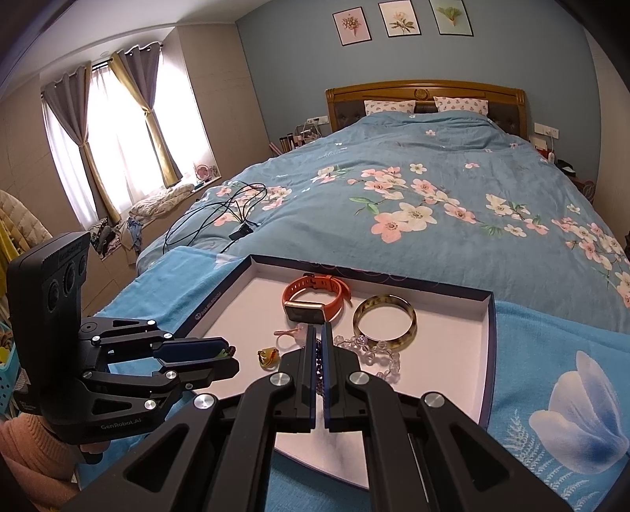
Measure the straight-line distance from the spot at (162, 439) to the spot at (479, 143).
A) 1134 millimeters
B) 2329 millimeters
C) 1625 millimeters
C
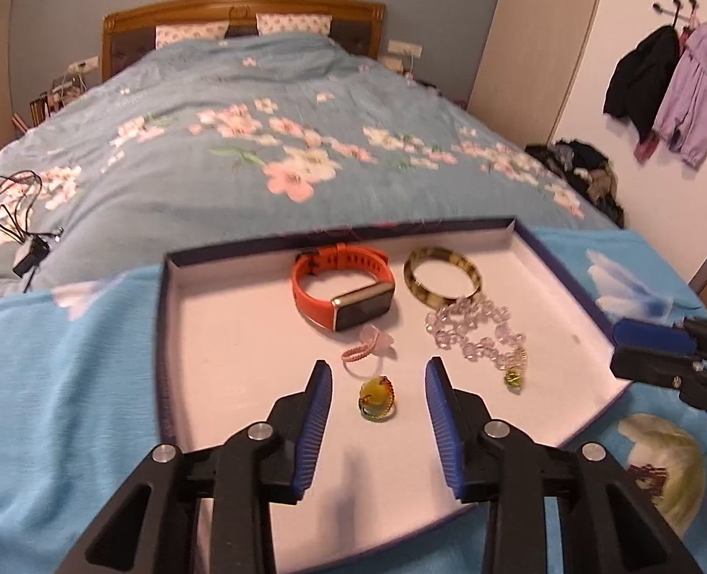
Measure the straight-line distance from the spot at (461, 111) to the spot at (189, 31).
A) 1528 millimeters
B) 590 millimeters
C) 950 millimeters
A
